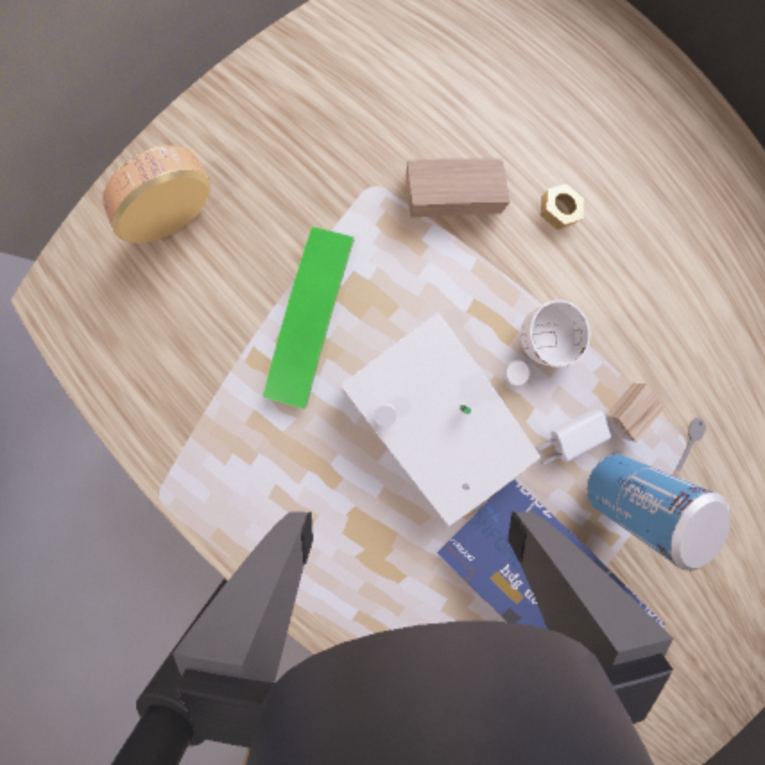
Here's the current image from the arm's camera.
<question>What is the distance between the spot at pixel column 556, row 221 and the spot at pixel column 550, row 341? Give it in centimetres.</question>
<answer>Roughly 10.0 cm</answer>
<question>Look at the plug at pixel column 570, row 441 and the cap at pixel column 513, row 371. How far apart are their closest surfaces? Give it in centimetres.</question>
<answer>Roughly 4.7 cm</answer>
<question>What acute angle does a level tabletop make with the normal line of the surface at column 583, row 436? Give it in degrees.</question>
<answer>Roughly 89°</answer>
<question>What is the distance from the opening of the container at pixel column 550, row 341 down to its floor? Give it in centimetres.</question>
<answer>Roughly 2.3 cm</answer>
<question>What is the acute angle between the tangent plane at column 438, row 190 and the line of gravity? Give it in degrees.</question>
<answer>Roughly 90°</answer>
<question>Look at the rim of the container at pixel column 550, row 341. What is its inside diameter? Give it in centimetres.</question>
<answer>Roughly 4.8 cm</answer>
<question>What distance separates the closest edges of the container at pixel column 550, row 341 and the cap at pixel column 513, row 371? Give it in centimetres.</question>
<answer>Roughly 0.8 cm</answer>
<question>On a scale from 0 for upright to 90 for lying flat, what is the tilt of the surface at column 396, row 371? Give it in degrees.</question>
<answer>Roughly 90°</answer>
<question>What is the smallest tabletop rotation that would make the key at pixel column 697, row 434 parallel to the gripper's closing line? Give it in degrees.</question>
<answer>Roughly 62°</answer>
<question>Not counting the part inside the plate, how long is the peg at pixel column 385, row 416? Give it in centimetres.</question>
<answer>Roughly 2.2 cm</answer>
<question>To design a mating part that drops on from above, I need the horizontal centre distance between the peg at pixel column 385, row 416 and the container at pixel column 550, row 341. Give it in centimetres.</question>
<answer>Roughly 14.4 cm</answer>
